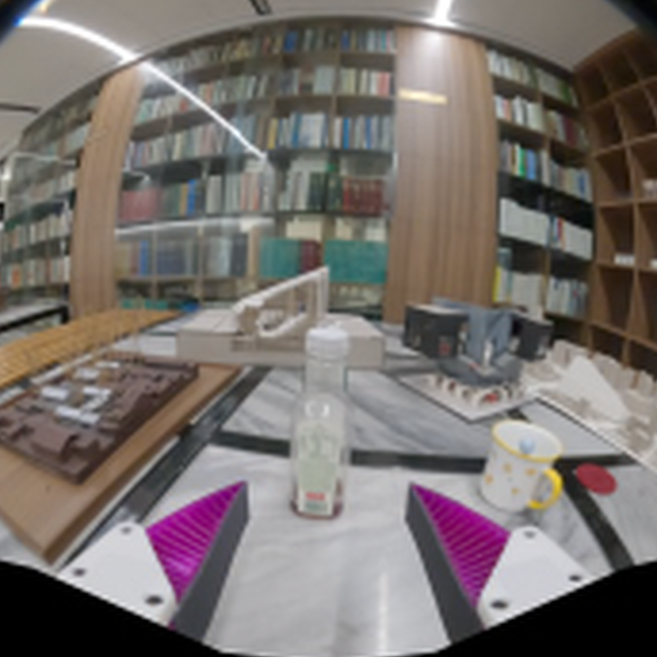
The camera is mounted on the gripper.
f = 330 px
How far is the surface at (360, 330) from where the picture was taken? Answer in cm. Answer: Estimated at 94.4cm.
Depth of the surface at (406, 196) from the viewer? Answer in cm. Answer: Around 212.6cm.
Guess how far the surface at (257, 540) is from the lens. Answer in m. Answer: That's 0.287m.
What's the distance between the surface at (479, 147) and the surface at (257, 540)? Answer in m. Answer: roughly 2.578m
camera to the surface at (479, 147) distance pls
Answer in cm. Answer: Maybe 197.9cm.
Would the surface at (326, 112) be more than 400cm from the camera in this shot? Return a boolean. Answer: false
